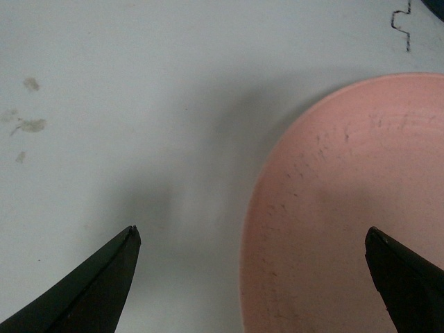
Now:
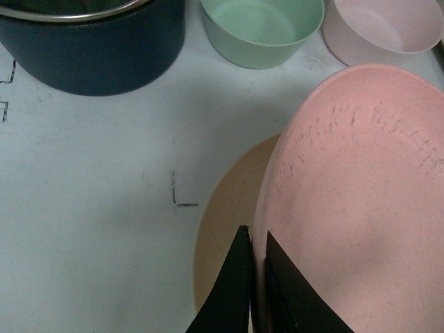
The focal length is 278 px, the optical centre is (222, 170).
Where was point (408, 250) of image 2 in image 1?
out of view
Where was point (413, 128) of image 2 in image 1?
out of view
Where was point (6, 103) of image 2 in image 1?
[408, 33]
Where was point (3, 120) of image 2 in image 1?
[408, 50]
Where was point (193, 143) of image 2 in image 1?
out of view
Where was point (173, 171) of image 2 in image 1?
out of view
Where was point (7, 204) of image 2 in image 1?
[426, 136]
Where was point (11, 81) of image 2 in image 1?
[409, 13]
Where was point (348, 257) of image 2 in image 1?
out of view
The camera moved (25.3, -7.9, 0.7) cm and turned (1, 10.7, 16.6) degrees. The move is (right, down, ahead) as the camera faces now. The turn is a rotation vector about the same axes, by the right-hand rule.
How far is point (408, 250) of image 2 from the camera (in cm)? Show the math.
Same point in image 1: out of view, so can't triangulate
Estimated depth ~ 15.1 cm
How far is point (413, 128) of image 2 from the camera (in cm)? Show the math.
Same point in image 1: out of view, so can't triangulate
Estimated depth ~ 17.1 cm
